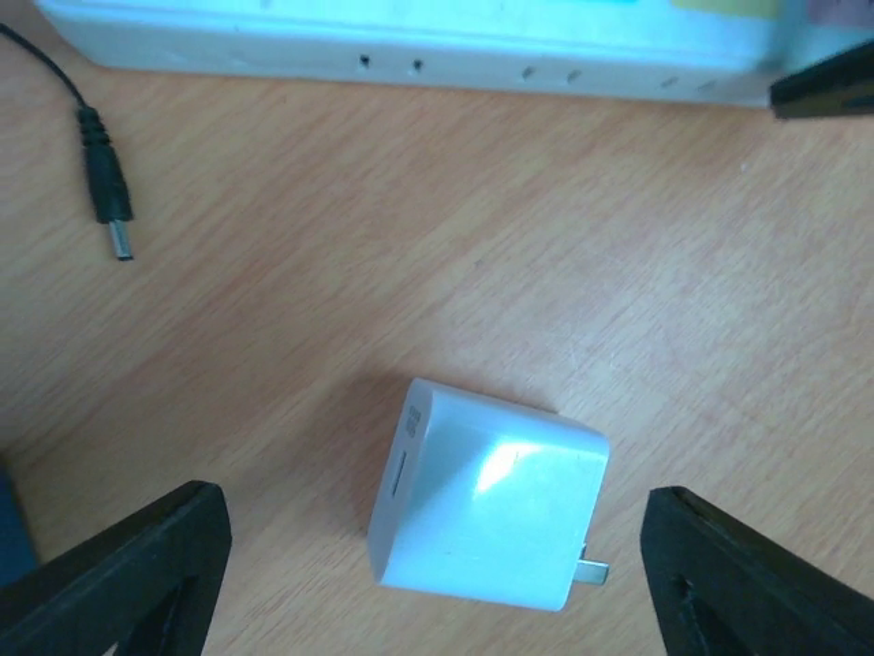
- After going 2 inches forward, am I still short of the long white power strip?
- yes
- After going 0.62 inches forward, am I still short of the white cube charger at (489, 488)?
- yes
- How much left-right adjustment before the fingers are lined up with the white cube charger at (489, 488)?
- right by 0.5 inches
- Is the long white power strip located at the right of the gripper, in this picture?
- yes
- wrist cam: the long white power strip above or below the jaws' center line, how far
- up by 3.0 inches
